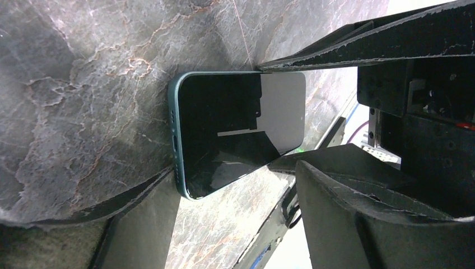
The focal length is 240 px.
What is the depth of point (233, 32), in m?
0.145
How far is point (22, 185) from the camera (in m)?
0.089
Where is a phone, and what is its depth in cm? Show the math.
Position in the image: (238, 109)
Edge pixels: (236, 72), (237, 179)
Apparent span = √((237 − 236)² + (179 − 72)²) = 107 px
Actual span ≈ 6.8 cm
Depth = focal length × actual span ÷ apparent span = 240 × 6.8 ÷ 107 = 15.3 cm
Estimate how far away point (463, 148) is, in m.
0.117
